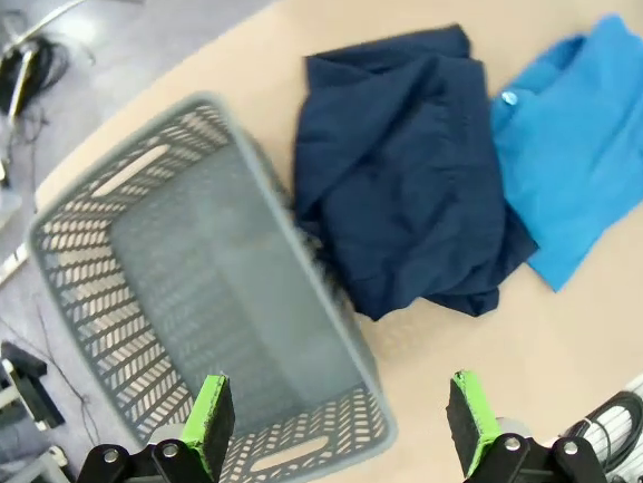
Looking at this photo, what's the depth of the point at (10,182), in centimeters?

135.5

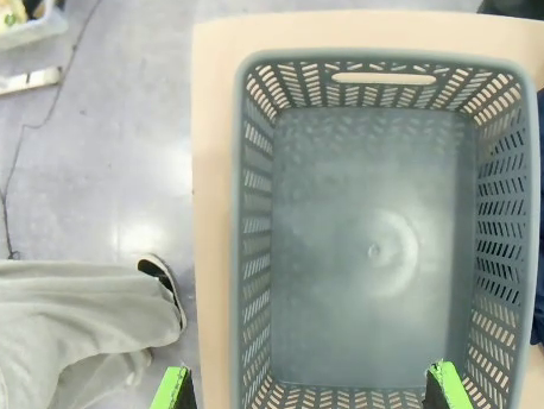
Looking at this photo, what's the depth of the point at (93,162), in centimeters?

137.3

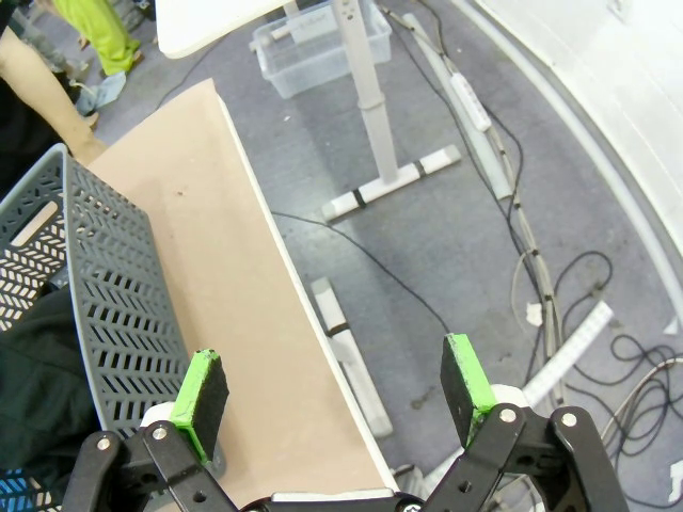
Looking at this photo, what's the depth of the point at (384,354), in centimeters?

113.9

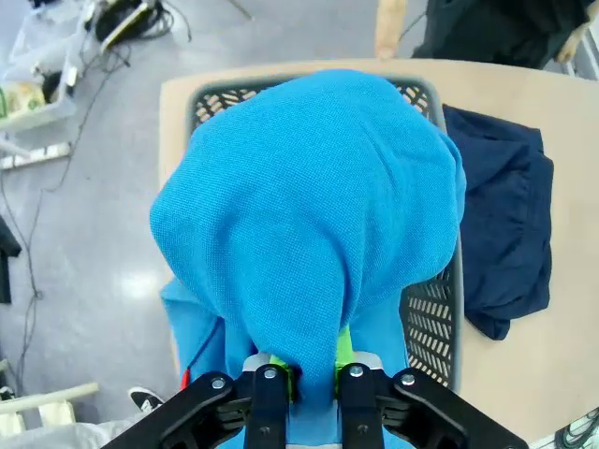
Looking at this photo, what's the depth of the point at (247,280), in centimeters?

10.7

